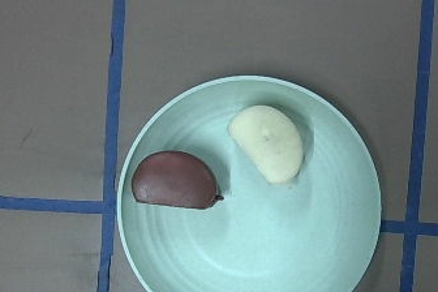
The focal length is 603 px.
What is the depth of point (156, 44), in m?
0.481
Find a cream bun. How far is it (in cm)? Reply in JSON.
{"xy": [267, 143], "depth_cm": 44.2}
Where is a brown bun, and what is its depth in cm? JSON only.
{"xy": [176, 180], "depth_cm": 44.6}
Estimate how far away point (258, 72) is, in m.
0.480
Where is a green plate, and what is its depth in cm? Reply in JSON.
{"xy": [262, 279], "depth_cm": 48.0}
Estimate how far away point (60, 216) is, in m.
0.489
